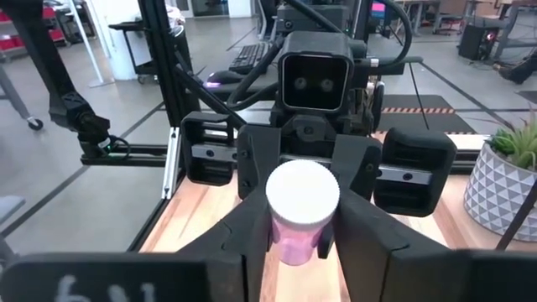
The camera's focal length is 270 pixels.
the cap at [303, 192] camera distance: 0.094 m.
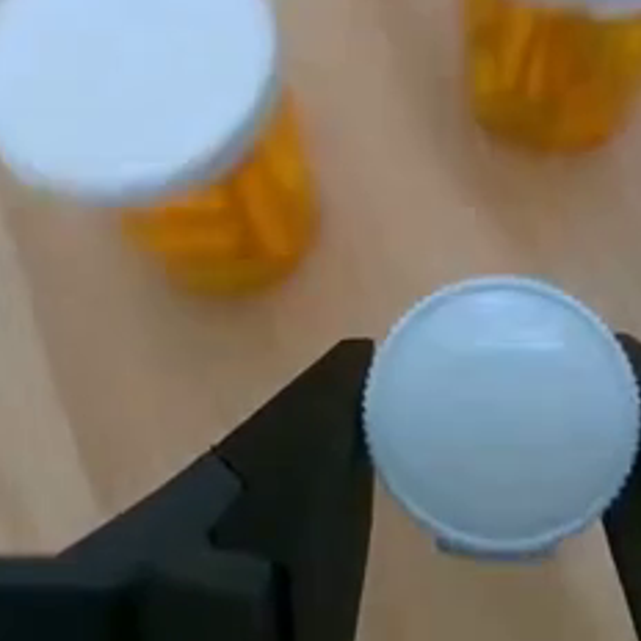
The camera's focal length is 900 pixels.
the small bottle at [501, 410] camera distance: 0.085 m.
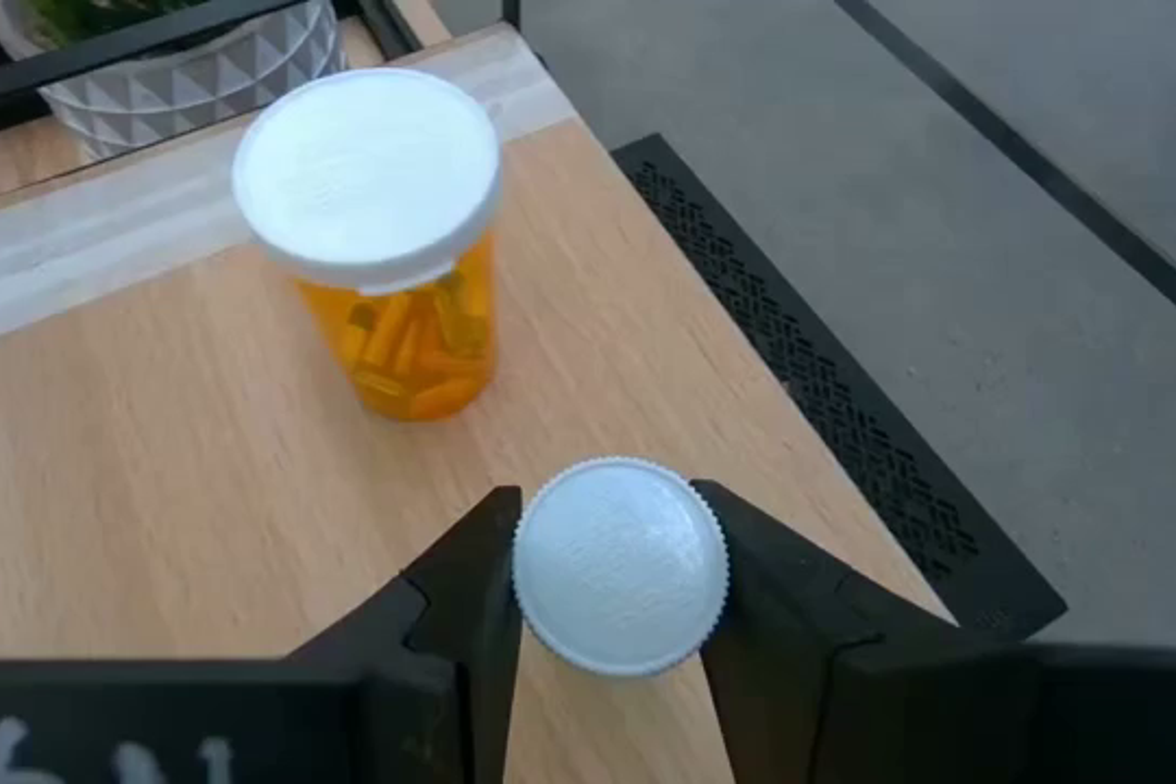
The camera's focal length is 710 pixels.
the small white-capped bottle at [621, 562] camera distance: 0.080 m.
